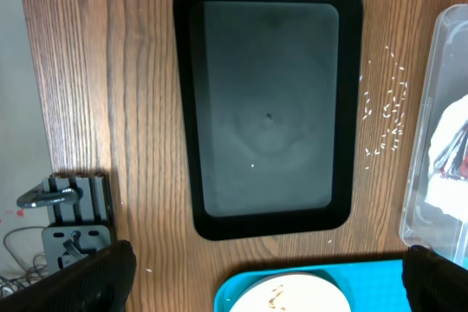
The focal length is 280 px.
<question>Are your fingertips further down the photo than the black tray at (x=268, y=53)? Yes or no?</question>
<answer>Yes.</answer>
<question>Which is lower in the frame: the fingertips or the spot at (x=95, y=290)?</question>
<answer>The spot at (x=95, y=290) is lower in the frame.</answer>
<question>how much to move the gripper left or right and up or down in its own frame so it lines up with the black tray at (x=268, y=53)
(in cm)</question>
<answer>The gripper should go 0.3 centimetres to the left and 3.7 centimetres up.</answer>
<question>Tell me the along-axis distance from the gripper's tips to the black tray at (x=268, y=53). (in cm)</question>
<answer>26.4 centimetres more.</answer>
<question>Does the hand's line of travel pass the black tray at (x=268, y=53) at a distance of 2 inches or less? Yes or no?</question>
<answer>yes</answer>
